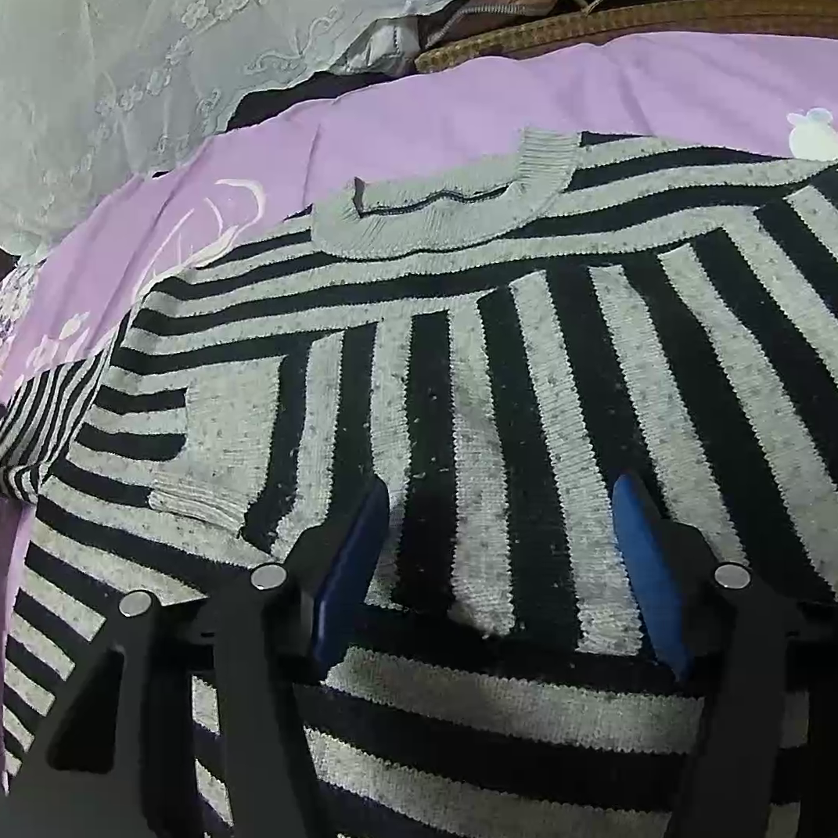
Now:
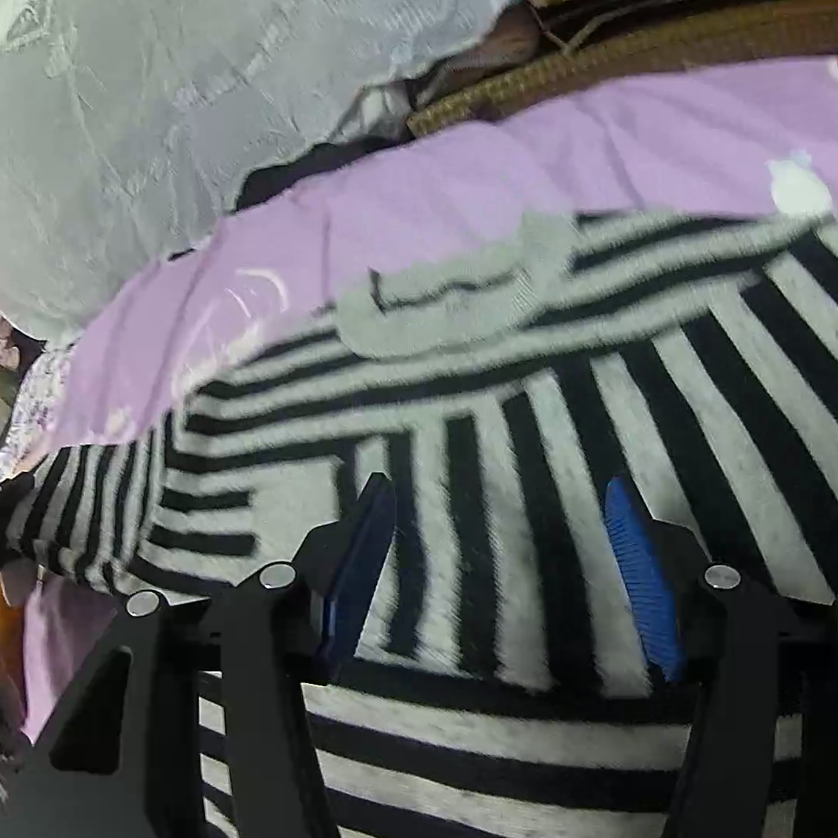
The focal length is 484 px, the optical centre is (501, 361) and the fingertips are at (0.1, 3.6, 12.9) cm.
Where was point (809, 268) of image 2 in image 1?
[831, 200]
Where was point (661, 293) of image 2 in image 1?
[667, 212]
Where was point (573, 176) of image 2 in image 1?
[583, 105]
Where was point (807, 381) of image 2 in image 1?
[830, 307]
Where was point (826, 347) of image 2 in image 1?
out of view
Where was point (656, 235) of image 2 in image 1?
[666, 159]
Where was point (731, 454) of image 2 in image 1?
[744, 375]
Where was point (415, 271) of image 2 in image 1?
[402, 181]
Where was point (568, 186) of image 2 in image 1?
[576, 113]
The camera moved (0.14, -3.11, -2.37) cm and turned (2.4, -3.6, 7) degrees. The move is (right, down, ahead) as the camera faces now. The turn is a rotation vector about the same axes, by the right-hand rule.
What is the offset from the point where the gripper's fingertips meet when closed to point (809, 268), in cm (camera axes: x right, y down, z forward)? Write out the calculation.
Match in image 1: (831, 200)
Lens distortion: too large to triangulate
Depth by eye ≈ 15.6 cm
Right of the camera ≈ 11.8 cm
Down from the camera ≈ -3.6 cm
Offset = (right, down, depth) - fingertips = (11.8, -3.6, 15.6) - (0.1, 3.6, 12.9) = (11.7, -7.2, 2.7) cm
Would the fingertips close on that exact spot? no
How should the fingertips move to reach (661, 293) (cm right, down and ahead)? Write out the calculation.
Match in image 1: (667, 212)
Lens distortion: too large to triangulate
Depth by eye ≈ 20.1 cm
Right of the camera ≈ 7.0 cm
Down from the camera ≈ -3.0 cm
Offset = (right, down, depth) - fingertips = (7.0, -3.0, 20.1) - (0.1, 3.6, 12.9) = (6.9, -6.6, 7.2) cm
Would the fingertips close on that exact spot? no
